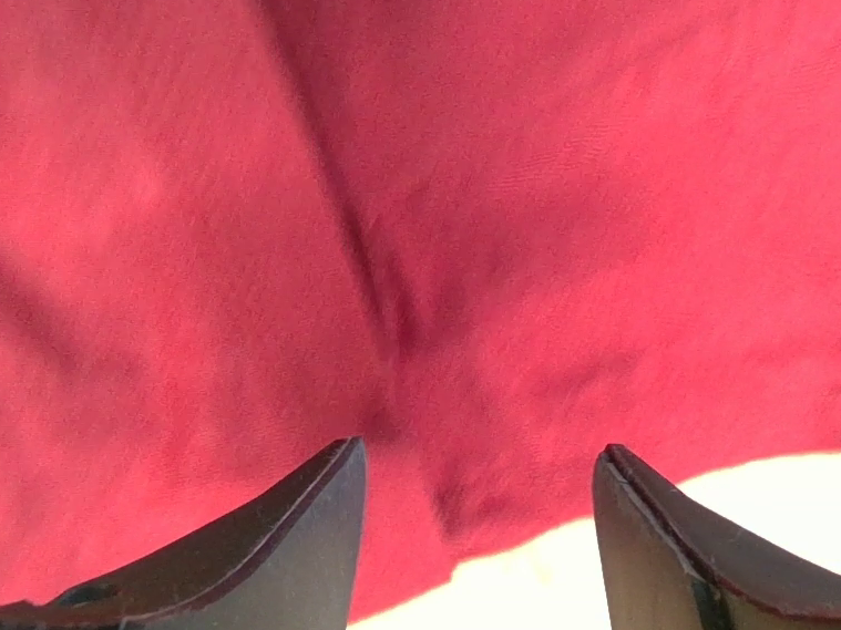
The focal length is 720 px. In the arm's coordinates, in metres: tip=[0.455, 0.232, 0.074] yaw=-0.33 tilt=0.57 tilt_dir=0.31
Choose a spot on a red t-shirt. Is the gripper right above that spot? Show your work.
Red t-shirt: pixel (505, 221)
Spot straight below the gripper: (400, 359)
Error right in the image ≈ 0.028 m
Error up in the image ≈ 0.033 m
Image right, in the arm's axes = (cos(yaw), sin(yaw)) = (cos(-0.33), sin(-0.33)) = (0.946, -0.324)
Image up, in the arm's axes = (-sin(yaw), cos(yaw)) = (0.324, 0.946)
Move = error right × image right + error up × image up = 0.028 × (0.946, -0.324) + 0.033 × (0.324, 0.946) = (0.037, 0.022) m
New position = tip + move = (0.455, 0.232) + (0.037, 0.022) = (0.492, 0.254) m
Distance to move = √(0.037² + 0.022²) = 0.043 m
Lined up (within 0.02 m)? 0.043 ≥ 0.02, so no
